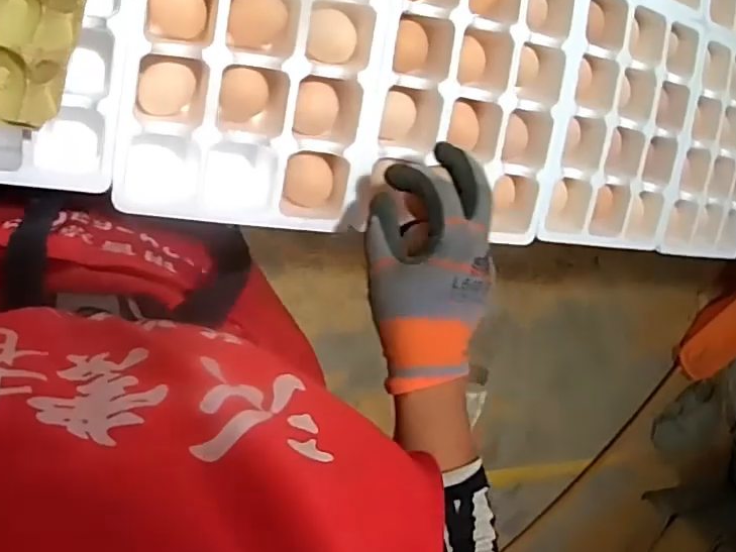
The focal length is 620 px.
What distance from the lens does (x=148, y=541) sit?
17.7 cm

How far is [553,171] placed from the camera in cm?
54.3

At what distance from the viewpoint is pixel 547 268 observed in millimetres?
1800

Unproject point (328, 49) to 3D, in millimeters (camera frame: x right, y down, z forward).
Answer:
(-26, -169, 444)

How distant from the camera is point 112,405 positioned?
0.235 meters

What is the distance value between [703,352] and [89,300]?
2479mm

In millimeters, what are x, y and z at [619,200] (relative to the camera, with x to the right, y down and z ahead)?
(268, -68, 611)

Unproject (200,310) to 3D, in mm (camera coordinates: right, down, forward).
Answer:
(-105, 22, 380)

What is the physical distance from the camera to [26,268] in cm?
33.3

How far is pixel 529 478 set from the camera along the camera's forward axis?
2.190m

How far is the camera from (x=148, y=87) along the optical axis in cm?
41.7

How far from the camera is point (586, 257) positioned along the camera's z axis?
6.205 ft

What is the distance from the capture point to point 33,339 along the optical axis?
0.810 feet
